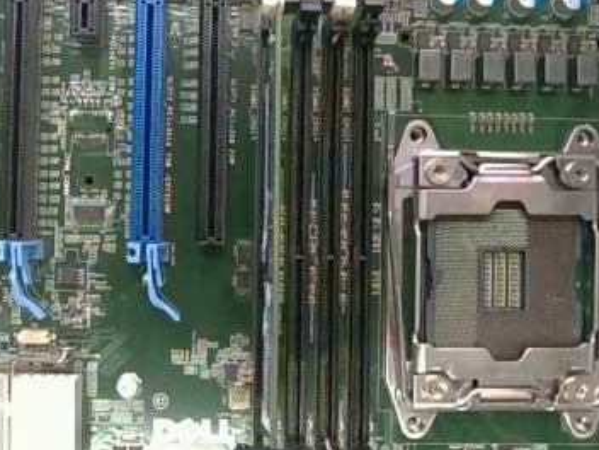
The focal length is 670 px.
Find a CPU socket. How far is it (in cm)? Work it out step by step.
Position in the image: (504, 275)
Opposite edges: (507, 409), (510, 151)
Size in pixels = √((510 − 507)² + (409 − 151)²) = 258 px
True size ≈ 8.3 cm
Distance = focal length × true size / size in pixels = 670 × 8.3 / 258 = 21.6 cm
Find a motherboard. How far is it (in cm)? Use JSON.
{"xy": [322, 135], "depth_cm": 22.0}
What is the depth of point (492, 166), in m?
0.217
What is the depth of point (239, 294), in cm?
21.9
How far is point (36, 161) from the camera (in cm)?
21.7
